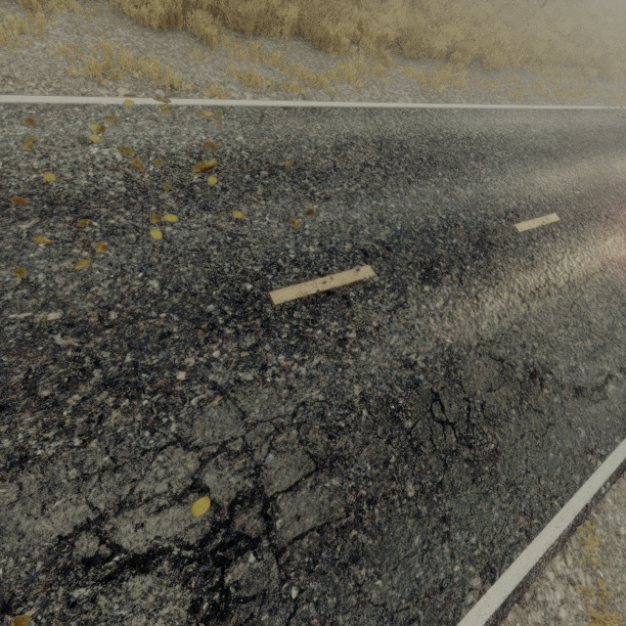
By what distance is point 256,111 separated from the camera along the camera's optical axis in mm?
5195

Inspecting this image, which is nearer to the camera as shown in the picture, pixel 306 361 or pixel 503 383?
pixel 306 361

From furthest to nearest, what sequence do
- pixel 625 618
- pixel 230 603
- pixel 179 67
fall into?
pixel 179 67
pixel 625 618
pixel 230 603

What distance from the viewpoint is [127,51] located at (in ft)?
16.9

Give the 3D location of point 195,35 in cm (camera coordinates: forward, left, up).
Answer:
(593, 223, 525)

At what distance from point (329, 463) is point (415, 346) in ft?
5.82

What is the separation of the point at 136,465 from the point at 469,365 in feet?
12.6

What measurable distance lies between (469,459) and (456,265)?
2753 mm

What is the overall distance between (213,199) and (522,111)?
9472mm

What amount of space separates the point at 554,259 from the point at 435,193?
2.53 m

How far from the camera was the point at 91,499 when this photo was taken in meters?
2.39

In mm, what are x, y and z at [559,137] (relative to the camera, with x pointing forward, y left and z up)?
(8547, -6744, 4794)

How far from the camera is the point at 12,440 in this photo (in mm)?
2393

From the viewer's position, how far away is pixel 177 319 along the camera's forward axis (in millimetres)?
3172

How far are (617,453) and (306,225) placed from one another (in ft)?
17.4

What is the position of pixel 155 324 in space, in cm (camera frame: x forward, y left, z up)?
(309, 156, -11)

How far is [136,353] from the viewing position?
9.57 feet

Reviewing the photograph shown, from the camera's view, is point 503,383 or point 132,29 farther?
point 132,29

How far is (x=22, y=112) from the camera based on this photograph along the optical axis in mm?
3828

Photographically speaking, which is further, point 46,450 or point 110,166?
point 110,166

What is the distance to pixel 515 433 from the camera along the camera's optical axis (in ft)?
12.7

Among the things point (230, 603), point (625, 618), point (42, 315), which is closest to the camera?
point (230, 603)

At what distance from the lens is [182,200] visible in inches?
152
